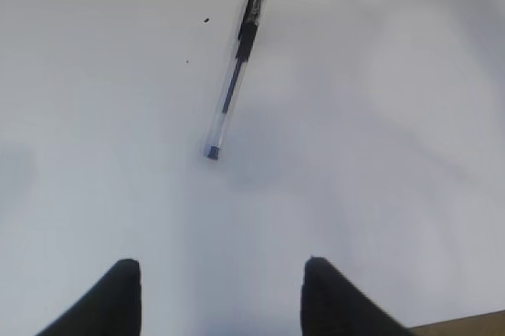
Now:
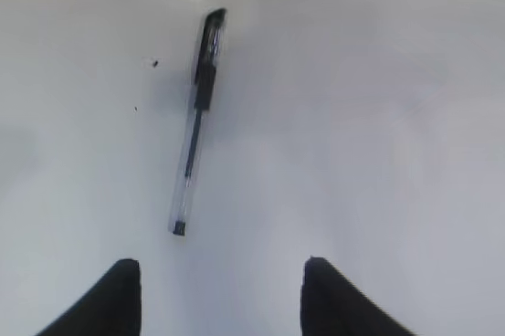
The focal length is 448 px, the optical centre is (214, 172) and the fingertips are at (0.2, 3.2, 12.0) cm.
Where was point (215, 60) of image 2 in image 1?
[257, 21]
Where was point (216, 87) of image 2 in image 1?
[256, 42]
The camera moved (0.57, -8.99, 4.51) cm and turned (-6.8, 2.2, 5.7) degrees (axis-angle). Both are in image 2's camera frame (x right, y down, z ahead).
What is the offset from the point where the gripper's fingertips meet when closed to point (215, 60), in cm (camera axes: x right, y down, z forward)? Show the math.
Match in image 1: (257, 21)
Lens distortion: small
With the camera's turn undone = (257, 21) rotated by (6.8, -2.2, -5.7) degrees = (223, -43)
Shift in y = -43 - 60 = -103 px
Pixels from centre = -43 - 172 = -215 px
Depth = (focal length × move down - pixels from centre × move ahead) / shift = (448 × (-8.99) - (-215) × 4.51) / (-103) = (-4027.52 - (-969.65)) / (-103) = -3057.87 / (-103) = 29.7 cm
Right of the camera = (x - centre x) × depth / focal length = (215 - 214) × 29.7 / 448 = 0.1 cm
Down from the camera = (y - centre y) × depth / focal length = (60 - 172) × 29.7 / 448 = -7.4 cm
Offset = (right, down, depth) - fingertips = (0.1, -7.4, 29.7) - (0.2, 3.2, 12.0) = (-0.1, -10.6, 17.7) cm
Is that point where the fingertips would close? no
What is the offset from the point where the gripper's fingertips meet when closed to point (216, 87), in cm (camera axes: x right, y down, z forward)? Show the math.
Match in image 1: (256, 42)
Lens distortion: small
With the camera's turn undone = (256, 42) rotated by (6.8, -2.2, -5.7) degrees = (224, -20)
Shift in y = -20 - 87 = -107 px
Pixels from centre = -20 - 172 = -192 px
Depth = (focal length × move down - pixels from centre × move ahead) / shift = (448 × (-8.99) - (-192) × 4.51) / (-107) = (-4027.52 - (-865.92)) / (-107) = -3161.6 / (-107) = 29.5 cm
Right of the camera = (x - centre x) × depth / focal length = (216 - 214) × 29.5 / 448 = 0.1 cm
Down from the camera = (y - centre y) × depth / focal length = (87 - 172) × 29.5 / 448 = -5.6 cm
Offset = (right, down, depth) - fingertips = (0.1, -5.6, 29.5) - (0.2, 3.2, 12.0) = (-0.1, -8.8, 17.5) cm
Is that point where the fingertips would close? no
